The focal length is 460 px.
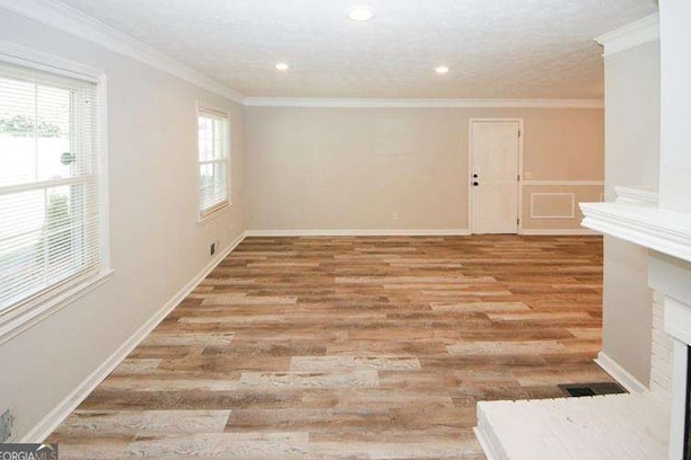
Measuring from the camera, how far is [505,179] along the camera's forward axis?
8.17 m

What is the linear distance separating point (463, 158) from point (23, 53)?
684 cm

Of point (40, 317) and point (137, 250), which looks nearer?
point (40, 317)

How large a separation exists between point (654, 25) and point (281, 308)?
3605 mm

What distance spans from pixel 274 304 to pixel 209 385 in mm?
1610

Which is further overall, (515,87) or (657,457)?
(515,87)

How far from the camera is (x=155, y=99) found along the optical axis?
13.3ft

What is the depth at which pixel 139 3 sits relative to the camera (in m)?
2.69

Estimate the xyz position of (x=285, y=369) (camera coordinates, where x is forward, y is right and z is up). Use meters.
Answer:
(3.21, -0.42, -0.96)

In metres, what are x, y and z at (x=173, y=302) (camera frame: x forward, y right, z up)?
(4.49, -1.66, -0.70)

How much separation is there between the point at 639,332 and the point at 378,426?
1811mm

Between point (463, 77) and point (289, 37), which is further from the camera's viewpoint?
point (463, 77)

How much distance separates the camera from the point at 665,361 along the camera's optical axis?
237 cm

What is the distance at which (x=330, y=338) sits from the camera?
3.72 metres

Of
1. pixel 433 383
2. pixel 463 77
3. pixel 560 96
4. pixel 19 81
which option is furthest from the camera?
pixel 560 96

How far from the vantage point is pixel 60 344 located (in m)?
2.64

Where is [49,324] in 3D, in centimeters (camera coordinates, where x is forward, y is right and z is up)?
(253, -161, -51)

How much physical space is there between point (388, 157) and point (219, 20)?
5237 millimetres

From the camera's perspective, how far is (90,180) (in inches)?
120

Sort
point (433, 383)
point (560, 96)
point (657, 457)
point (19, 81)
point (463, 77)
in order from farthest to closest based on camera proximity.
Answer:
1. point (560, 96)
2. point (463, 77)
3. point (433, 383)
4. point (19, 81)
5. point (657, 457)

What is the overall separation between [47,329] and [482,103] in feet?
23.4

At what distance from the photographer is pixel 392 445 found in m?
2.35

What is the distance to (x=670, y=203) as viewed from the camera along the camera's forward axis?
160cm
